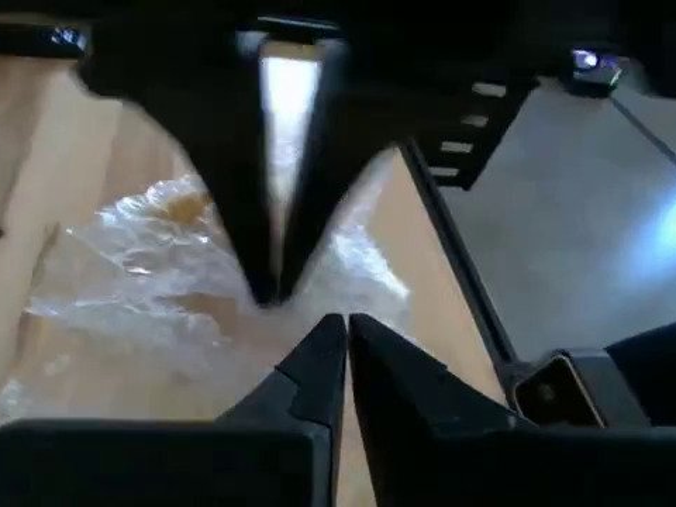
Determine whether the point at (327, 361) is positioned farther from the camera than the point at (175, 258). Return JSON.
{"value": false}
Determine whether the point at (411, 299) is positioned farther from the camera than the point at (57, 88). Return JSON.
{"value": false}
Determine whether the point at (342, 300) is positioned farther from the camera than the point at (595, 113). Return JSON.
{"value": false}
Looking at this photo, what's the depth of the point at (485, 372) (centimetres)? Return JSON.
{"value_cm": 26.5}
